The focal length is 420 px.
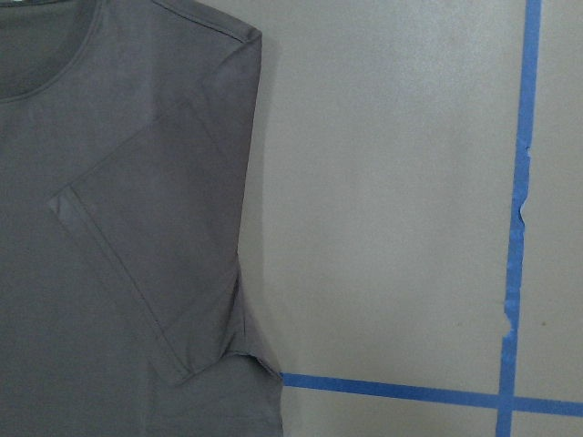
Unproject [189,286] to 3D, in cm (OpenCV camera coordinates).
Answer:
(-7.6, 5.1, 31.3)

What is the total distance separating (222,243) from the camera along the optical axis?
1.029ft

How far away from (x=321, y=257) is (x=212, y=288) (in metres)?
0.08

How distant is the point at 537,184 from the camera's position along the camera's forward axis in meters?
0.29

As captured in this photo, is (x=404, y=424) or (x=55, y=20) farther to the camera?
(x=55, y=20)

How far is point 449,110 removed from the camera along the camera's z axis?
294 millimetres

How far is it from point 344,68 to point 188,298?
203 mm

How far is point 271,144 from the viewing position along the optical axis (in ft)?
1.02

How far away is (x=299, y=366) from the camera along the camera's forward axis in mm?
308

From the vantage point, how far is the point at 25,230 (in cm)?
33.3

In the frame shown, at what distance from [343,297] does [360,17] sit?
201mm

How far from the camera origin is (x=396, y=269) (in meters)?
0.30

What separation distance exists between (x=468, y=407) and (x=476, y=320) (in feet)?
0.20

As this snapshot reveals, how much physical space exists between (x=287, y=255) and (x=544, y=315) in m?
0.18

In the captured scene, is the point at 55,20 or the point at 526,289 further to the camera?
the point at 55,20

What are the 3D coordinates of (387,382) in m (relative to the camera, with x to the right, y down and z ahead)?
(0.068, 0.118, 0.300)

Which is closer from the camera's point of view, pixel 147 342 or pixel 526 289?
pixel 526 289

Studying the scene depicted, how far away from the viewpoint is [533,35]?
286mm

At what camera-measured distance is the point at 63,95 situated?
1.087 ft

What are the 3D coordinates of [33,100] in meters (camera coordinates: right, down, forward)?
(-0.206, -0.093, 0.334)

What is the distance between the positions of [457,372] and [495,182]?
0.14 m
